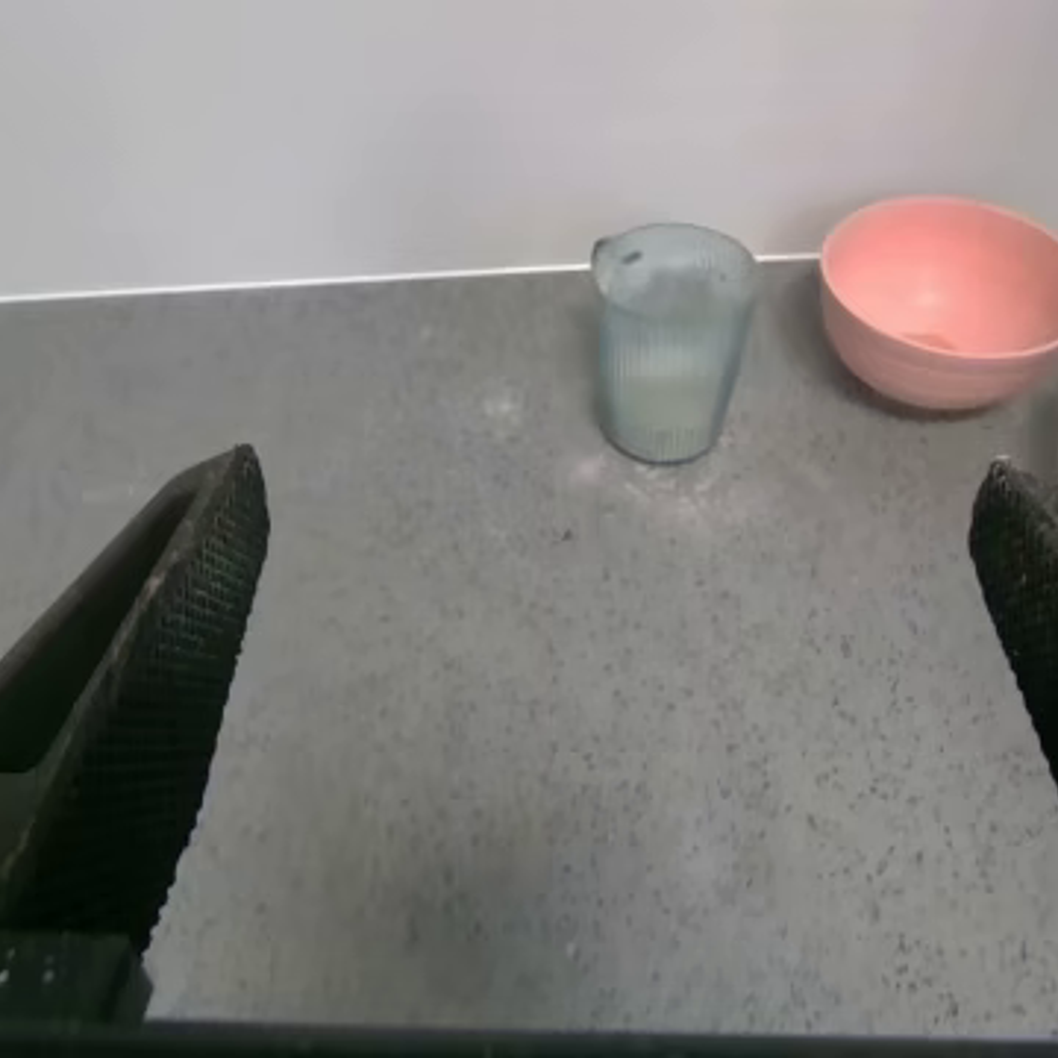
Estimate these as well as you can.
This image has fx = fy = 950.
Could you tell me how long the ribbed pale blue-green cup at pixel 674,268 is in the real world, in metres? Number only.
0.126
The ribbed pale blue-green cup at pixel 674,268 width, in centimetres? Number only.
7.3
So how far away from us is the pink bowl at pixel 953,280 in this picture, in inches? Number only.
22.7
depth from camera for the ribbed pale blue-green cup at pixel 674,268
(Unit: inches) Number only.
20.0
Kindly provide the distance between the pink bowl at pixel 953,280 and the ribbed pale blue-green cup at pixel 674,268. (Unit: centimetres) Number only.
19.4
